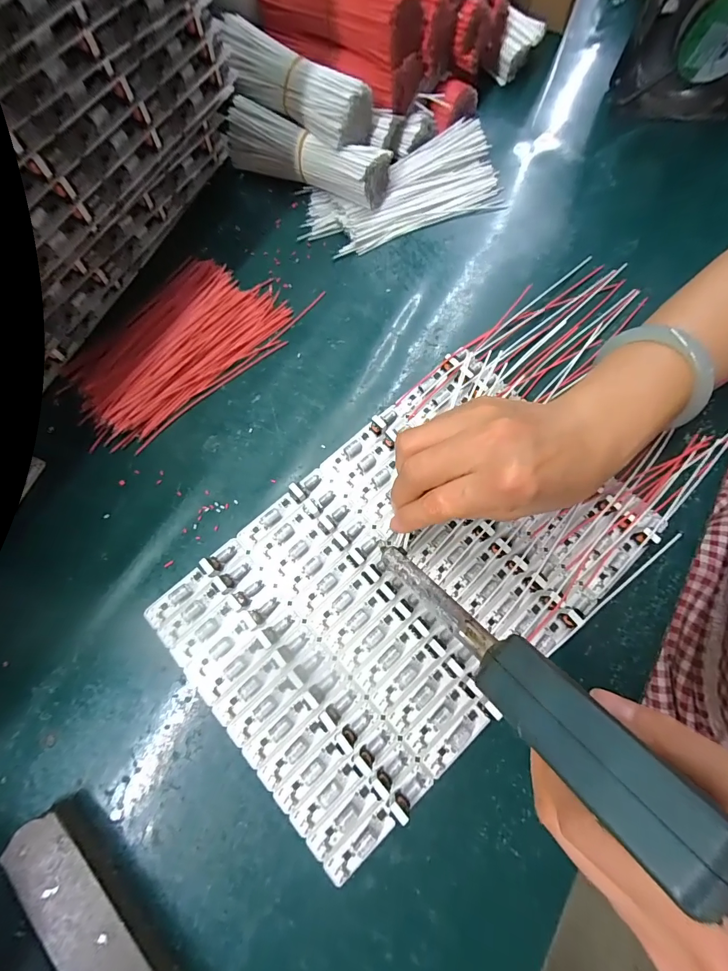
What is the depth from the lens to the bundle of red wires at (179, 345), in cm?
30.2
